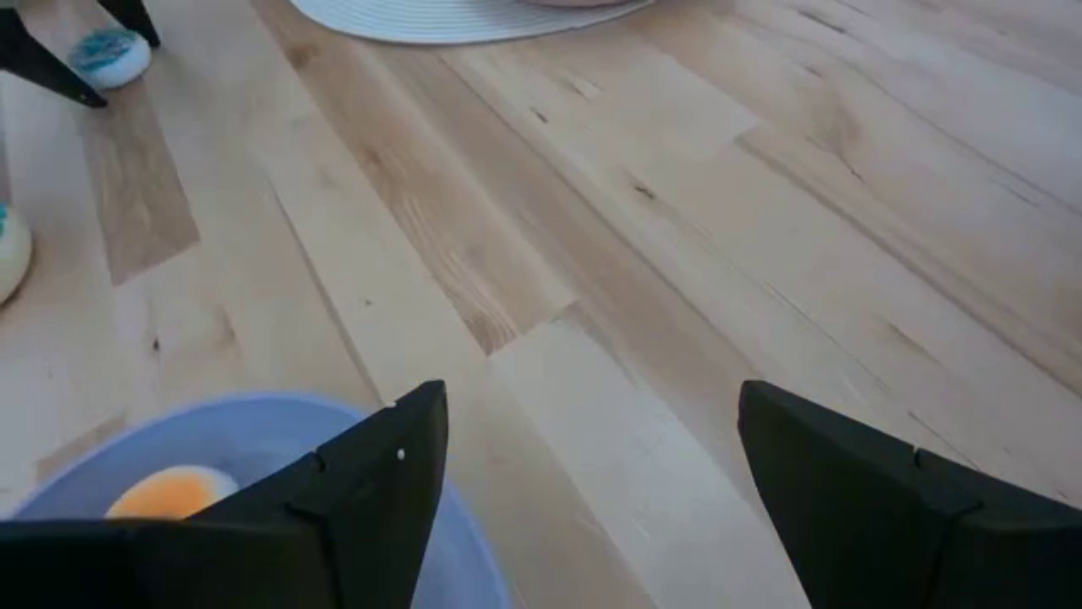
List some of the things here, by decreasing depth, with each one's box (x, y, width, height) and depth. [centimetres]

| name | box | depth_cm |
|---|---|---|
| blue plastic bowl | [14, 392, 495, 217] | 20.0 |
| orange and white ball | [107, 465, 131, 54] | 18.5 |

